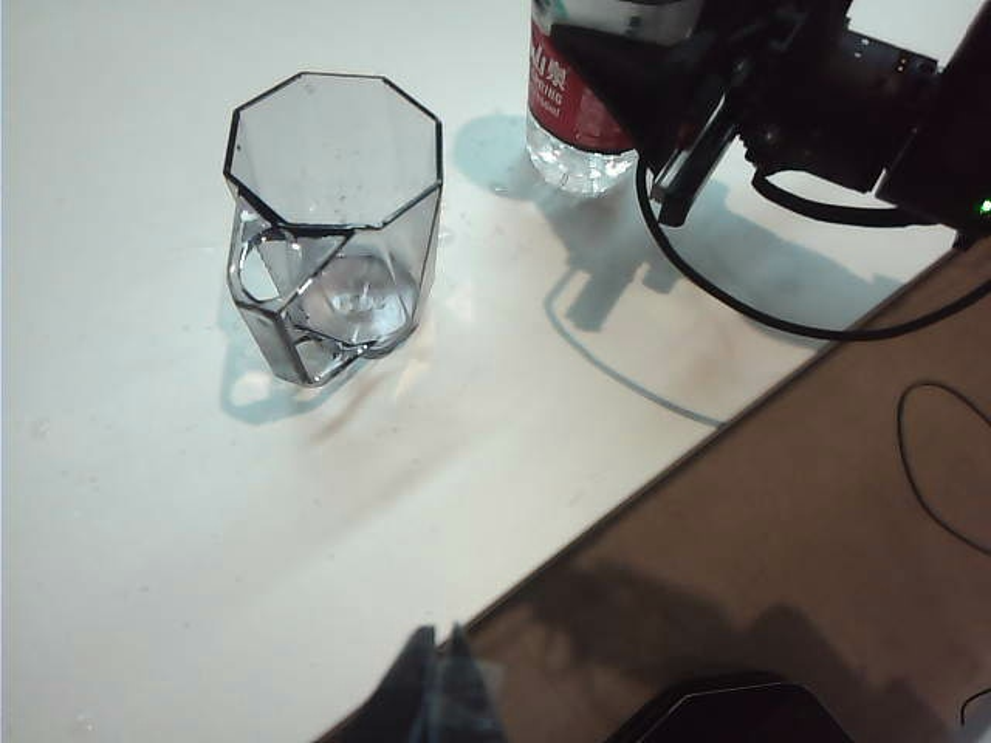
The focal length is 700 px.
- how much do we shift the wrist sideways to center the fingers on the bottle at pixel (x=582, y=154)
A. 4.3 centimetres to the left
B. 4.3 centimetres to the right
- B
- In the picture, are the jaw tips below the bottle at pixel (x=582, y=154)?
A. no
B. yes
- B
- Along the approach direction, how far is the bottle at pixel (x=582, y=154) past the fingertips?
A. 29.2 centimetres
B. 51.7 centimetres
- A
